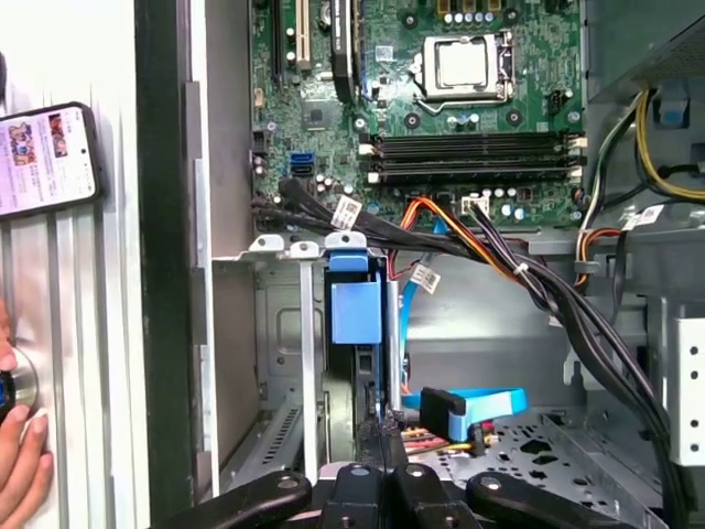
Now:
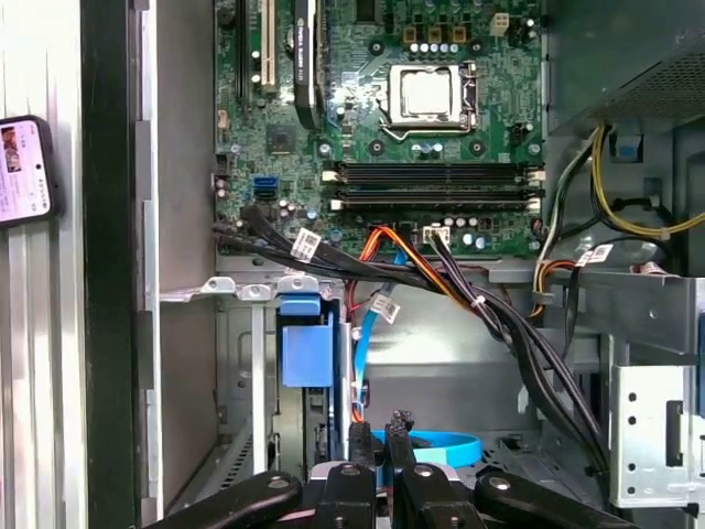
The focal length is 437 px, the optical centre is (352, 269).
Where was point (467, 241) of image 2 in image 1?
[506, 212]
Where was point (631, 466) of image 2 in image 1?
[694, 423]
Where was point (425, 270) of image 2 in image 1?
[466, 238]
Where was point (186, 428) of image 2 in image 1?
[231, 397]
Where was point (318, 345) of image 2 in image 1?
[367, 301]
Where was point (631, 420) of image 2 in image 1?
[693, 375]
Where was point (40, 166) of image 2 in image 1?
[85, 151]
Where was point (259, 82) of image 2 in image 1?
[294, 59]
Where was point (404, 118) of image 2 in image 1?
[440, 90]
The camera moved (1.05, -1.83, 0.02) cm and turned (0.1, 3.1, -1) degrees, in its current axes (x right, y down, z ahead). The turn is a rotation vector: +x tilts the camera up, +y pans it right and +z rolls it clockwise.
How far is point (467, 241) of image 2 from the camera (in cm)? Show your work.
In image 1: (506, 212)
Lens distortion: small
With the camera's turn undone = (506, 212) rotated by (-0.1, -3.1, 1) degrees = (481, 216)
Disparity in y = 216 - 241 = -25 px
Pixels from centre = 216 - 269 = -53 px
Depth = (focal length * move down - pixels from centre * move ahead) / disparity = (437 * (-1.83) - (-53) * 0.02) / (-25) = (-799.71 - (-1.06)) / (-25) = -798.65 / (-25) = 31.9 cm
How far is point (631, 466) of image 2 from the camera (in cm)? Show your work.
In image 1: (694, 423)
Lens distortion: small
With the camera's turn undone = (694, 423) rotated by (-0.1, -3.1, 1) degrees = (655, 423)
Disparity in y = 423 - 466 = -43 px
Pixels from centre = 423 - 269 = 154 px
Depth = (focal length * move down - pixels from centre * move ahead) / disparity = (437 * (-1.83) - 154 * 0.02) / (-43) = (-799.71 - 3.08) / (-43) = -802.79 / (-43) = 18.7 cm
